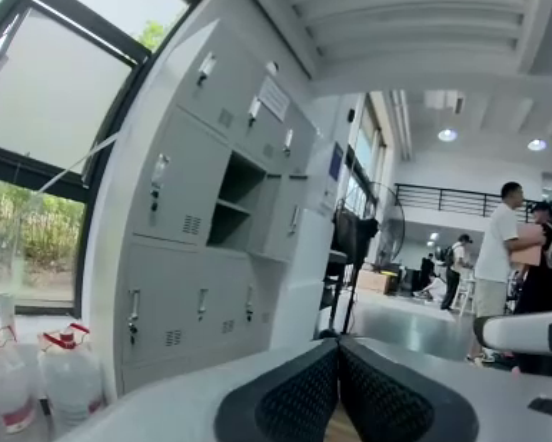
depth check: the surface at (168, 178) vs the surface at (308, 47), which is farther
surface at (308, 47)

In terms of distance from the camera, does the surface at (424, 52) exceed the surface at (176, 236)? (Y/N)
Y.

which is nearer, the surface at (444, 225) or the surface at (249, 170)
surface at (249, 170)

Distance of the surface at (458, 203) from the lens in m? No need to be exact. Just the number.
5.0

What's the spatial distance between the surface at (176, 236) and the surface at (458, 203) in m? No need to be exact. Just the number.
7.1

